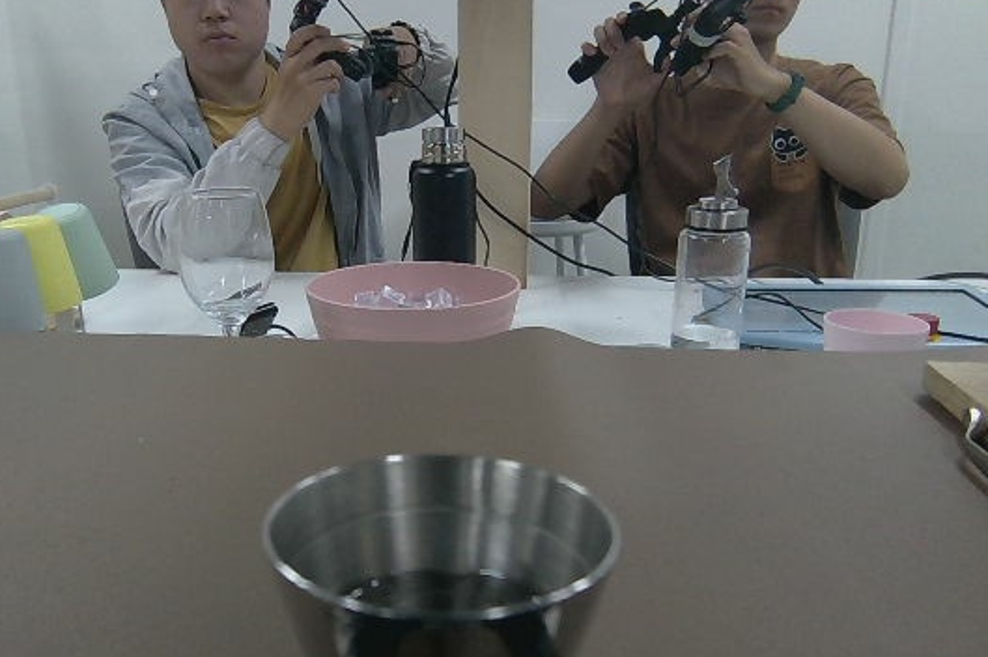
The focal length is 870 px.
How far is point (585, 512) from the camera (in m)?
0.12
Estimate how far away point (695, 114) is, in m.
1.47
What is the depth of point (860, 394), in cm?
47.6
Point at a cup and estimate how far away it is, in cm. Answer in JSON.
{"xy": [441, 573], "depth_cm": 13.7}
